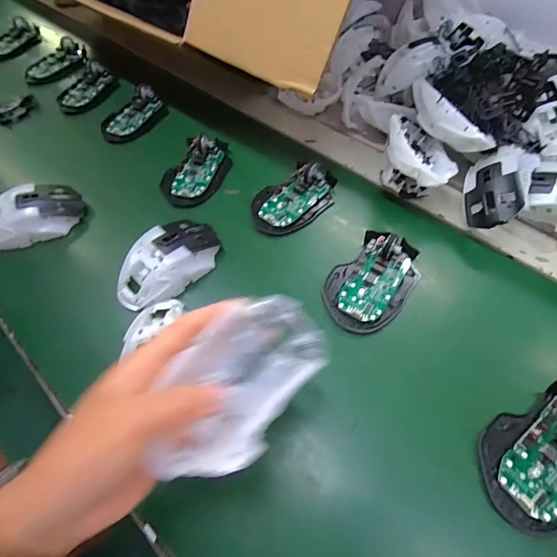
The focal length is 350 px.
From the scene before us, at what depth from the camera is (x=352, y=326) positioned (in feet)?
1.07

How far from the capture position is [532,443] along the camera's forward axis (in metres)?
0.26

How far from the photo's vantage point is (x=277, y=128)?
496 mm

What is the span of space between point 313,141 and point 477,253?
0.823ft

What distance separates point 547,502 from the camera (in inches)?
9.61

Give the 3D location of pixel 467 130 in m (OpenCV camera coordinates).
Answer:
(0.185, -0.145, 0.344)

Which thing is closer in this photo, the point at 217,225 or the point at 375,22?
the point at 217,225

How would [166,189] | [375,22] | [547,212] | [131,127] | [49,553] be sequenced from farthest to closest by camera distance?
[375,22], [131,127], [166,189], [547,212], [49,553]

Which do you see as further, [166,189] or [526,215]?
[166,189]

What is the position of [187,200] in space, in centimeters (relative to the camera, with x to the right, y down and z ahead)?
(-10.9, -9.3, 42.1)

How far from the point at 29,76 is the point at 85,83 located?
0.10m

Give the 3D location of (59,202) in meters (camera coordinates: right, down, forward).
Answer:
(-0.252, -0.087, 0.405)

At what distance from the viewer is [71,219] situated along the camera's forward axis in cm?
40.2

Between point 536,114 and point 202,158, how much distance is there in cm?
37.3

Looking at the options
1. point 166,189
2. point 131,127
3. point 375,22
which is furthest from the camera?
point 375,22

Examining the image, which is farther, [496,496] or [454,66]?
[454,66]

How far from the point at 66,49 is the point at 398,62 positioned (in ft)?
1.77

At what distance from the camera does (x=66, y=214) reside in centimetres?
40.7

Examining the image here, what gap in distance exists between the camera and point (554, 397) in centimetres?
28.0

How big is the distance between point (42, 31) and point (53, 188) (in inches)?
18.86

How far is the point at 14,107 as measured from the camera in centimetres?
52.7

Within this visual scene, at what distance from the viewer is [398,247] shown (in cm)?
35.3

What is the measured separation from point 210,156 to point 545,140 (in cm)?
37.7
